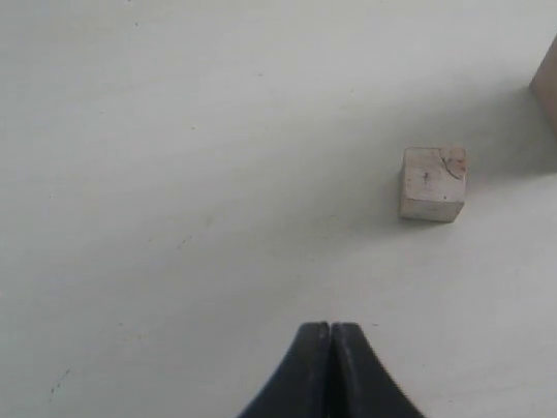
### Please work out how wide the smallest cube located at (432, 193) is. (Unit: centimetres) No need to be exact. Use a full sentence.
The smallest cube located at (432, 193) is approximately 4 centimetres in width.

